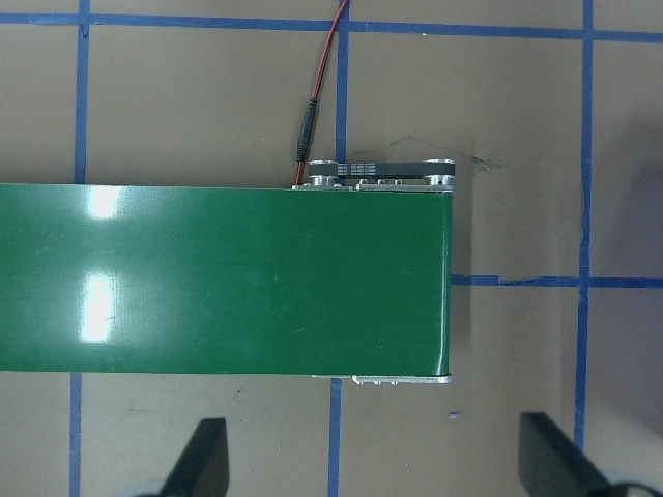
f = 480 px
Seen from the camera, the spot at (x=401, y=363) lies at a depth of thirty-nine centimetres.
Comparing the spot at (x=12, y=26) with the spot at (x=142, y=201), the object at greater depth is the spot at (x=12, y=26).
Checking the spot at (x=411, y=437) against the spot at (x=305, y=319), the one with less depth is the spot at (x=305, y=319).
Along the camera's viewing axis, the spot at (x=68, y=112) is forty-four centimetres out.
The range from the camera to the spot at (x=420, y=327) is thirty-nine centimetres.
